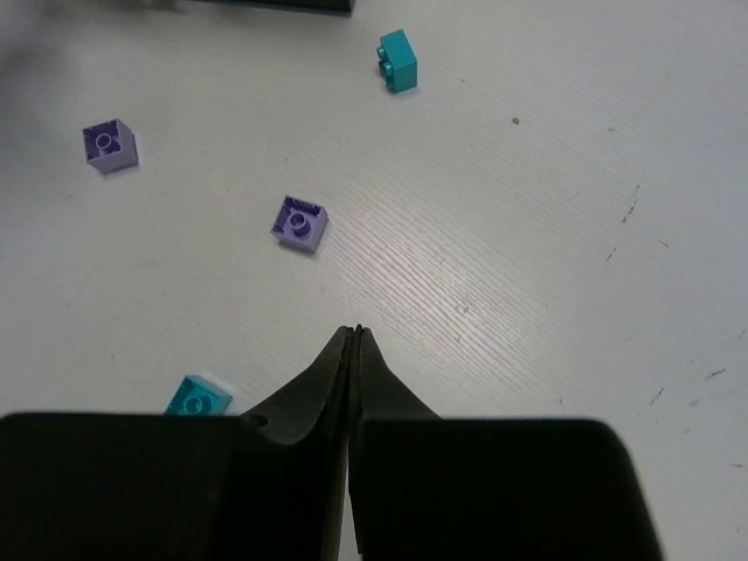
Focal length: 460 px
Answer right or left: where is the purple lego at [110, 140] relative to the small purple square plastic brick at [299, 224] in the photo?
left
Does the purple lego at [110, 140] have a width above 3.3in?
no
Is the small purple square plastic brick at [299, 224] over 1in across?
yes
